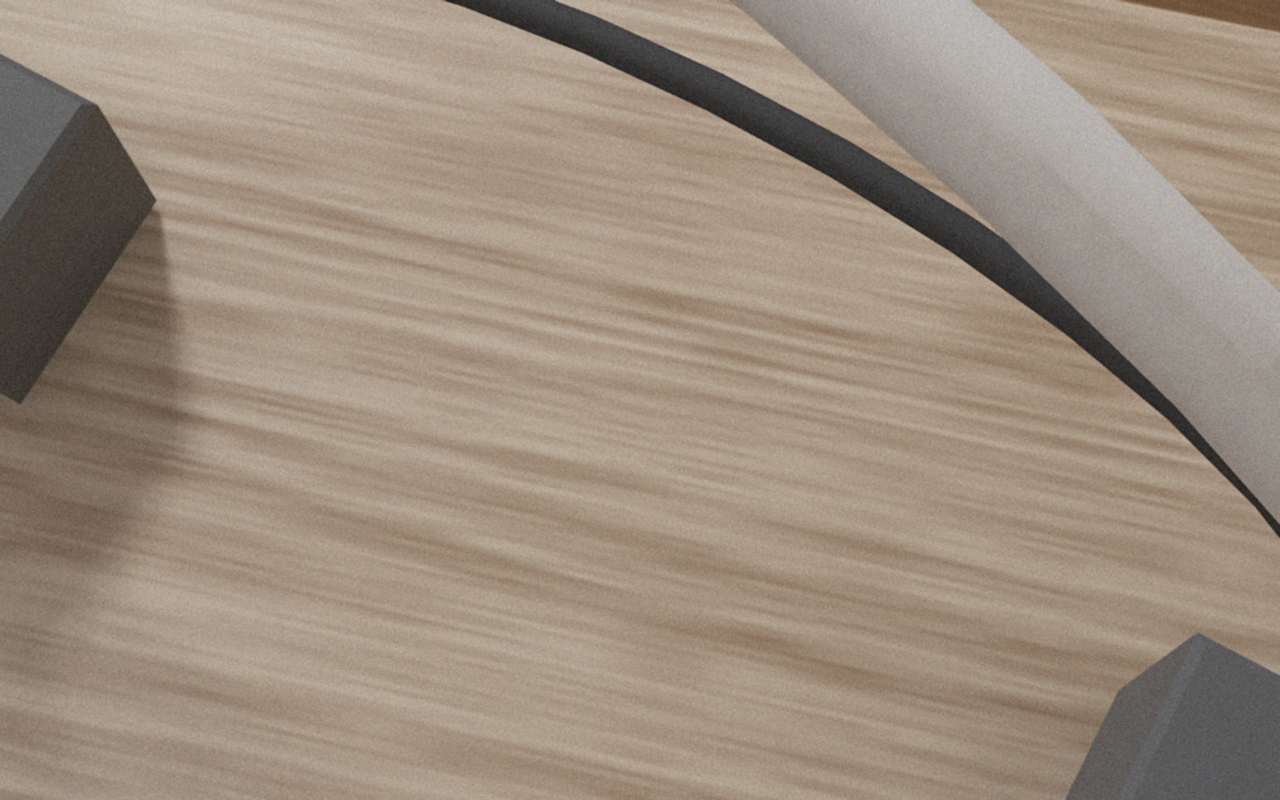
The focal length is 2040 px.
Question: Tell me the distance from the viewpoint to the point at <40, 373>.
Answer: Around 17.1 in.

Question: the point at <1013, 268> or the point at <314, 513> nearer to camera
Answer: The point at <1013, 268>.

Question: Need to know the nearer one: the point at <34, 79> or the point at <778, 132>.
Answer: The point at <778, 132>.

